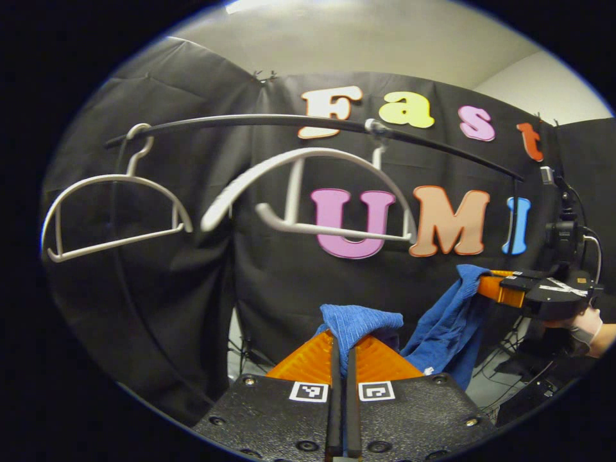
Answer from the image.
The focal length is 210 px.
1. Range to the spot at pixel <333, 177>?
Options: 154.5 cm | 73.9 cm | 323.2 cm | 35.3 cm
73.9 cm
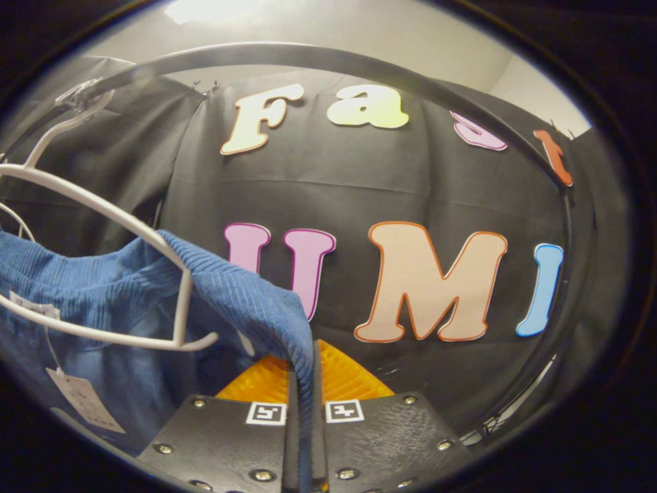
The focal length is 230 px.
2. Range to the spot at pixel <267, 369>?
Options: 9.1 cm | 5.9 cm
9.1 cm
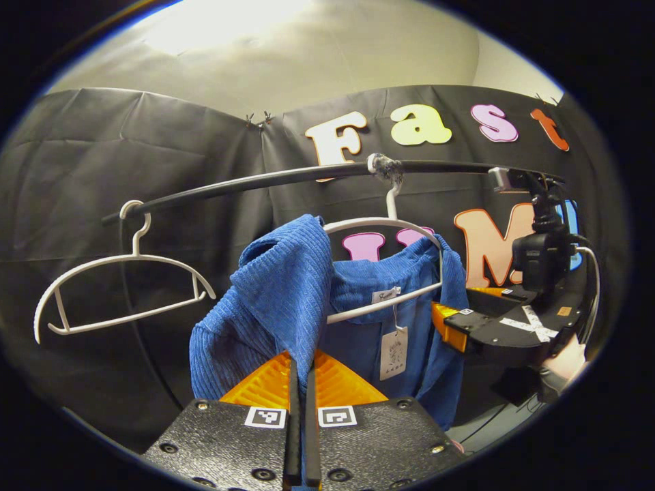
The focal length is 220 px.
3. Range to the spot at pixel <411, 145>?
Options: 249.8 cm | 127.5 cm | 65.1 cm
65.1 cm
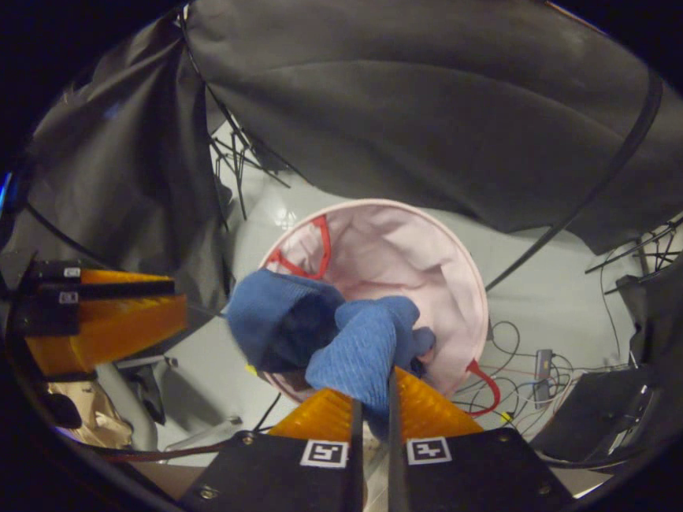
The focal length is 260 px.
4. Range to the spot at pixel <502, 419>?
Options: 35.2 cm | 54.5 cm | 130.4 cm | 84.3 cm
54.5 cm
